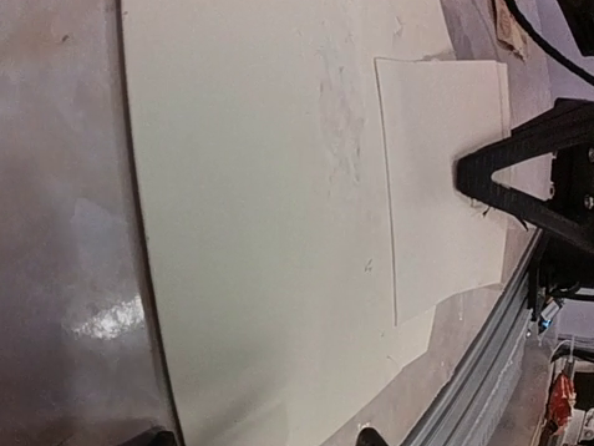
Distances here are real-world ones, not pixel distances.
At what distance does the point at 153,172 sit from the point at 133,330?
33 mm

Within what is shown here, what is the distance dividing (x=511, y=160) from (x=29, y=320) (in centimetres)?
18.0

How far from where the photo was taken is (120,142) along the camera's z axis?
0.08 m

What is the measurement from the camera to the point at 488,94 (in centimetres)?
17.2

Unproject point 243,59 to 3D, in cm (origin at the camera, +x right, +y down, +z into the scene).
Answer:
(-1.3, -4.1, 10.4)

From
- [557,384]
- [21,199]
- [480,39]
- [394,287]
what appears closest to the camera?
[21,199]

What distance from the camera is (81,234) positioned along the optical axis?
76mm

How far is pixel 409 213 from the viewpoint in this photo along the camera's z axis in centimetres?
17.3

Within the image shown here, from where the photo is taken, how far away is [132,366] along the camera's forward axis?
85mm

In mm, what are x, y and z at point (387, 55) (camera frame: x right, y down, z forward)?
(35, -64, 159)

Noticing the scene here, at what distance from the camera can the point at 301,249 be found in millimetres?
125

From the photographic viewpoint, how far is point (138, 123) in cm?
8.4

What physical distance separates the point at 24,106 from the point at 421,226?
155 mm

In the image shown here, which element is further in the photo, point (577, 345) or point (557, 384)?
point (557, 384)

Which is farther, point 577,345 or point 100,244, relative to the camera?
point 577,345

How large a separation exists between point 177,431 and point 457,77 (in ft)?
0.55

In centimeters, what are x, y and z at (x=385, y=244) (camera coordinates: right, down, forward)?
(3.3, 0.8, 16.1)

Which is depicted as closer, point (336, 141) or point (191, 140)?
point (191, 140)

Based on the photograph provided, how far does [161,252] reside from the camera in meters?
0.09

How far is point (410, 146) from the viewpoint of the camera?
0.17m

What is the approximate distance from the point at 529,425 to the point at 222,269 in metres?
0.66

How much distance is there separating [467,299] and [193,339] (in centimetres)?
19.7

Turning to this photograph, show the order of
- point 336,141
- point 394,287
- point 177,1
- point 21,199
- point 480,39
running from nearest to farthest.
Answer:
point 21,199
point 177,1
point 336,141
point 394,287
point 480,39
